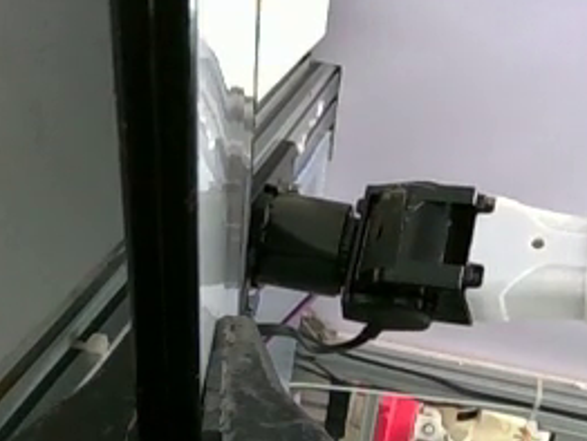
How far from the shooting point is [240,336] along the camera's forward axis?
0.133 meters

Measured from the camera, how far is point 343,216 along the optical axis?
55.9 centimetres

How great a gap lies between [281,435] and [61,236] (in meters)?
0.219

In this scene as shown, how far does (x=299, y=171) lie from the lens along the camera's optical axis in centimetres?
71.3

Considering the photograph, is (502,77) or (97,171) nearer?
(97,171)

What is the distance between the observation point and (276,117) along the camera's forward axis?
2.142 ft

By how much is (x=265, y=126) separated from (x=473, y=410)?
423mm

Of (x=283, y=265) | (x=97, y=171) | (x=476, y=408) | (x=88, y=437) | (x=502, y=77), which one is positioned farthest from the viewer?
(x=476, y=408)

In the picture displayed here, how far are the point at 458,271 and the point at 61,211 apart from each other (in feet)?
0.931

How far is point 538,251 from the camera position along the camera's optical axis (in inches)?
20.16

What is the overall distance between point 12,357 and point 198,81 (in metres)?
0.227

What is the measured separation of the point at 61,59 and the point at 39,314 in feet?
0.277

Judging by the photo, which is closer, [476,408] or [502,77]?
[502,77]

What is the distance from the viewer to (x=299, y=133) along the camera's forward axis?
2.273 ft

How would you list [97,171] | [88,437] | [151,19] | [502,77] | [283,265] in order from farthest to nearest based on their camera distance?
[502,77] > [283,265] > [97,171] > [88,437] > [151,19]

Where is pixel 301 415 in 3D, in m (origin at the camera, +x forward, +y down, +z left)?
(0.099, 0.022, -0.001)

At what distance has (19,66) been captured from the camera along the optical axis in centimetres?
24.7

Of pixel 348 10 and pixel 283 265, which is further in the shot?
pixel 348 10

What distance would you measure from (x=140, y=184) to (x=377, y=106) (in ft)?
2.560

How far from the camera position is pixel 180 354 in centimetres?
8.0

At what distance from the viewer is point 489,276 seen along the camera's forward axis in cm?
51.4

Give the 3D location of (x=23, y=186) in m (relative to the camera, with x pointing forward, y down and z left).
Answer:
(0.263, -0.010, 0.083)

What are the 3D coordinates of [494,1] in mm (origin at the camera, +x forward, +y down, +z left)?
(773, -189, -171)
